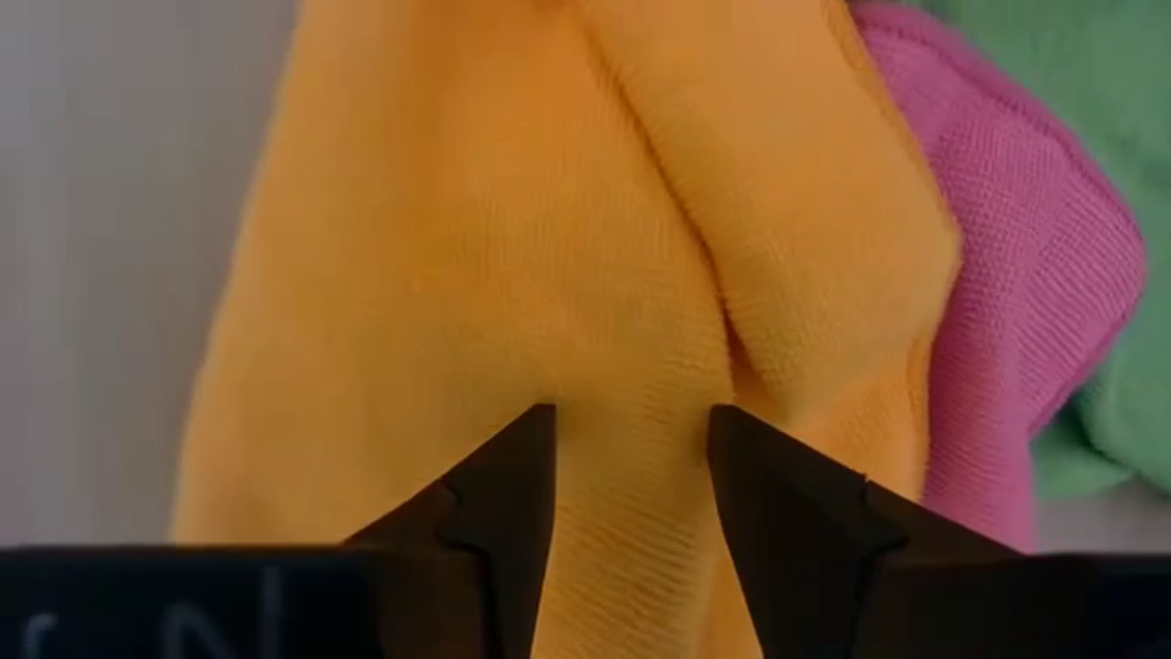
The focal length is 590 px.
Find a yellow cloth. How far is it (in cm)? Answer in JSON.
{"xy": [599, 216], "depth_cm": 10.8}
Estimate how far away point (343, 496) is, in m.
0.116
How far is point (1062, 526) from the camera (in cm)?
21.9
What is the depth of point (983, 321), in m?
0.132
